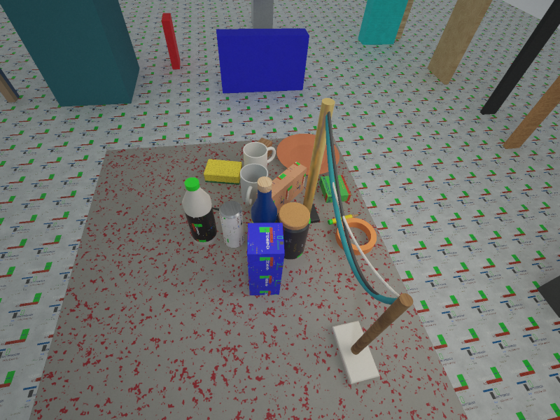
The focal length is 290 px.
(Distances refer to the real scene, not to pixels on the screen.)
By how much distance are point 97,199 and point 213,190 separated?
32.6 centimetres

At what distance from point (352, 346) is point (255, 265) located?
0.857ft

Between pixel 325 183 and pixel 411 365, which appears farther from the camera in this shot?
pixel 325 183

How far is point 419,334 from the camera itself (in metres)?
0.64

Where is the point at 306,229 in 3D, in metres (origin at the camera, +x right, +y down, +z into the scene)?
(0.061, 0.044, 0.654)

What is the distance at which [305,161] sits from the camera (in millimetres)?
975

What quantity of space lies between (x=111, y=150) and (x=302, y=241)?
72.3 centimetres

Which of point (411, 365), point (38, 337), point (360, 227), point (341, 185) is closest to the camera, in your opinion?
point (411, 365)

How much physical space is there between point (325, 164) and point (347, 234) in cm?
46.0

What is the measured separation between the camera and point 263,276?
59.9cm

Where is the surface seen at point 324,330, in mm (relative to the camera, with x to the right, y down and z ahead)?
(97, 263, 634)

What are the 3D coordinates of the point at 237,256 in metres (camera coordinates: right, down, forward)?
(-0.108, 0.119, 0.737)

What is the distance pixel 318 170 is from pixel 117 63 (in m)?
2.10

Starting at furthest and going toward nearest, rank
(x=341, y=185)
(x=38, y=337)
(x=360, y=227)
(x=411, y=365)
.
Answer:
1. (x=38, y=337)
2. (x=341, y=185)
3. (x=360, y=227)
4. (x=411, y=365)

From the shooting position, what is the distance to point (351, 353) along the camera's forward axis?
593 millimetres

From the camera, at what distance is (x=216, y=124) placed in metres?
2.17

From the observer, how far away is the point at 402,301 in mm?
389

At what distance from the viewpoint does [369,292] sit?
1.590 feet

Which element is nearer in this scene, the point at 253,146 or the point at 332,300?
the point at 332,300

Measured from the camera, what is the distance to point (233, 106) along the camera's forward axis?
91.90 inches

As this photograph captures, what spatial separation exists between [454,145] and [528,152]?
56.1 cm

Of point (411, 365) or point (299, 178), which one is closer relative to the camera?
point (411, 365)

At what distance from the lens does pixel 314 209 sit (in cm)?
82.9
